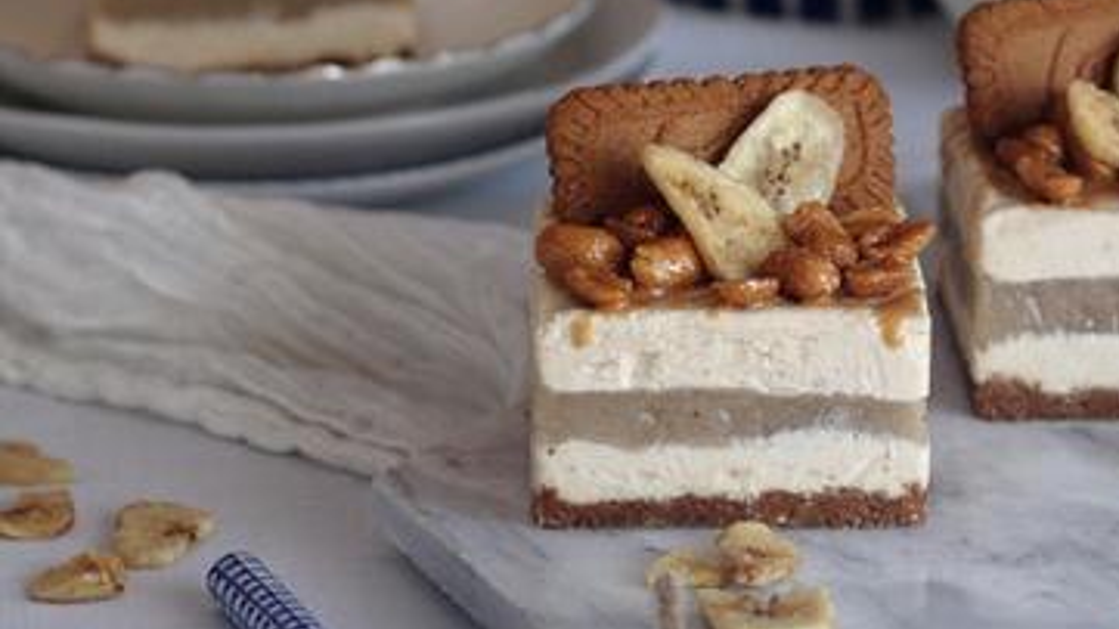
Q: Estimate the physical length of the speculoos biscuit on cake @ (x=705, y=131) from the picture. I need it in m. Just the number.
A: 0.063
Q: How wide does the hand have to open to take the peanut mousse cake slice @ (x=729, y=308) (m)? Just the number.
A: 0.069
Q: I want to know how far the speculoos biscuit on cake @ (x=705, y=131) is from the camera. I need it in m. Just the number.
A: 0.903
Q: What does the scattered banana chip @ (x=733, y=559) measure lengthwise (m)? Just the number.
A: 0.027
